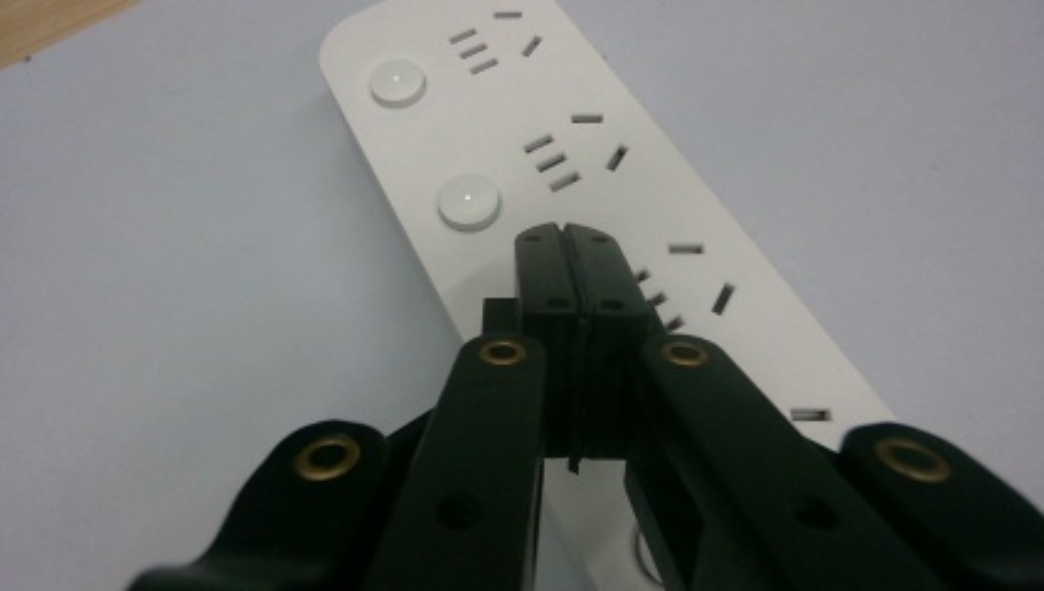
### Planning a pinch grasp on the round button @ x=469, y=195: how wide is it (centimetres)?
1.4 centimetres

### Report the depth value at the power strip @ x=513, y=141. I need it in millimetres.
134 millimetres

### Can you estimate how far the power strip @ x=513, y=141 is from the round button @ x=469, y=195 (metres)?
0.020 metres

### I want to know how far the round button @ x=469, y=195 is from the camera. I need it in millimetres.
127 millimetres

